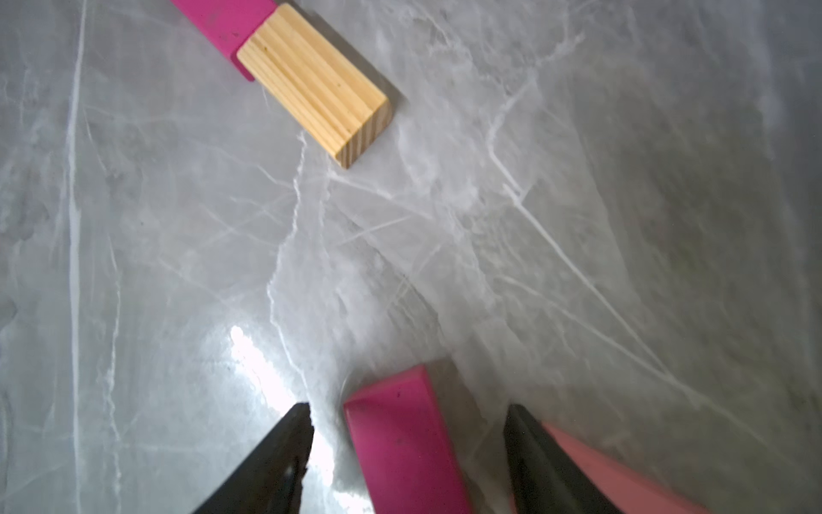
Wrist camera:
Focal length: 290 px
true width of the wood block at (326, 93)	2.9 centimeters
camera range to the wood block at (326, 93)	11.0 centimeters
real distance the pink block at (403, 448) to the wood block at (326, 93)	12.0 centimeters
